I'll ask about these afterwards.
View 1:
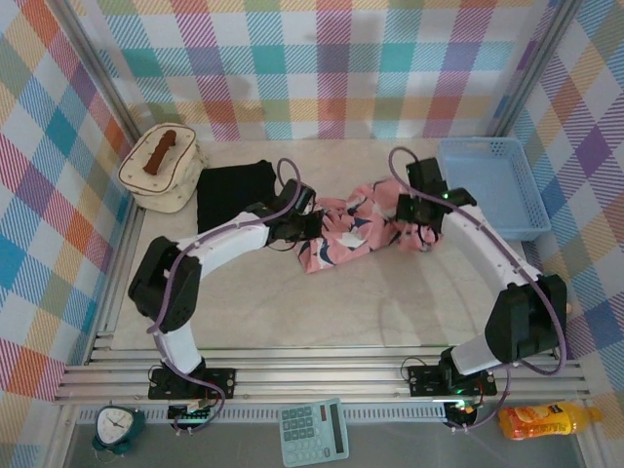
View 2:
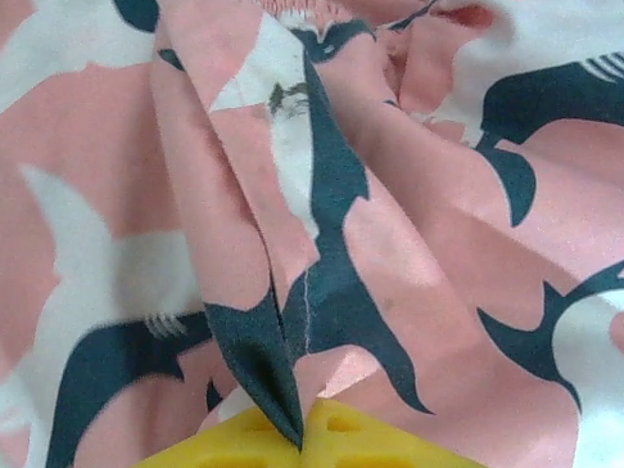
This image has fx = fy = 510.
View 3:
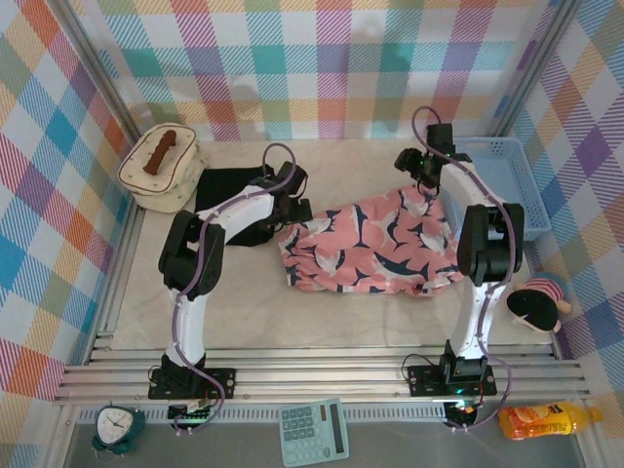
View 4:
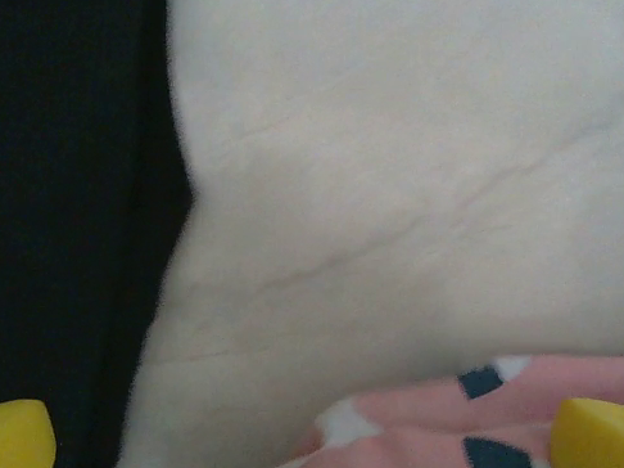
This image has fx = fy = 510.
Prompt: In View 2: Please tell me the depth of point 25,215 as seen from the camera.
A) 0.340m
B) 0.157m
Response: B

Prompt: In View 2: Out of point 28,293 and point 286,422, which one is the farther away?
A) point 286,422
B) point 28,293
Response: B

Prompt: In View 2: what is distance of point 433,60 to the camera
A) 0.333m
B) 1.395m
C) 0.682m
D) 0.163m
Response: D

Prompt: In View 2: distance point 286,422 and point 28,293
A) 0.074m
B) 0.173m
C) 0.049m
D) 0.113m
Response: D

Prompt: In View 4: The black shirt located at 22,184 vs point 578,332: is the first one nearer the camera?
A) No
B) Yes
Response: B

